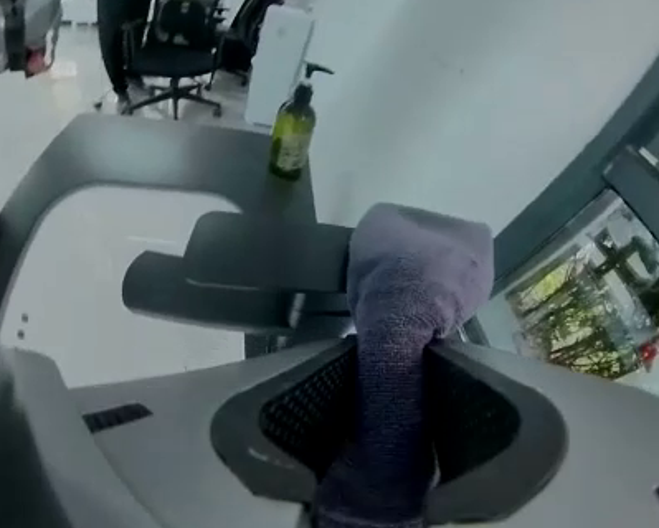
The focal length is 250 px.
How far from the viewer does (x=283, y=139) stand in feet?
1.173

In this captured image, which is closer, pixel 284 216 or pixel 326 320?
pixel 326 320

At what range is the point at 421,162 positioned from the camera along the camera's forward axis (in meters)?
0.318

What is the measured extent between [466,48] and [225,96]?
6.967 ft

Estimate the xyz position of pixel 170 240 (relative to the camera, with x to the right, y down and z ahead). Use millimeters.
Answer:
(-211, -25, 319)

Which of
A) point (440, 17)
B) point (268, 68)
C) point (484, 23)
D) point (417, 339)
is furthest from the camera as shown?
point (268, 68)

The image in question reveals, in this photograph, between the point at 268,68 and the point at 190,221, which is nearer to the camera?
the point at 190,221

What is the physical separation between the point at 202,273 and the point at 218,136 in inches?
16.80

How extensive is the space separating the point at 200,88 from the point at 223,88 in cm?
25.0

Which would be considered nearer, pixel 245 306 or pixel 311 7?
pixel 245 306

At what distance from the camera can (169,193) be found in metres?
0.347

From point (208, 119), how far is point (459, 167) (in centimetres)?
189.1

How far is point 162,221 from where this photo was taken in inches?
12.81

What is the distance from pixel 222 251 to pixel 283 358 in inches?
2.22

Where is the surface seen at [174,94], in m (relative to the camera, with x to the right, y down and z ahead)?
(-1.166, -1.114, 1.449)

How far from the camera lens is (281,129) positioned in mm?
346

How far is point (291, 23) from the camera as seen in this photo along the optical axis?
113.3 cm

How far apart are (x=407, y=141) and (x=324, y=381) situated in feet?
1.192

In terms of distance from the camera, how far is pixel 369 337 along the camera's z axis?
10.8 centimetres

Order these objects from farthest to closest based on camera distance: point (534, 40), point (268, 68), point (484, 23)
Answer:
point (268, 68)
point (484, 23)
point (534, 40)

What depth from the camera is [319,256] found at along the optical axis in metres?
0.130

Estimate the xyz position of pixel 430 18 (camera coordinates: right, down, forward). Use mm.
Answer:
(140, -387, 256)

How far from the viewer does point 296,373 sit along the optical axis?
0.084 m
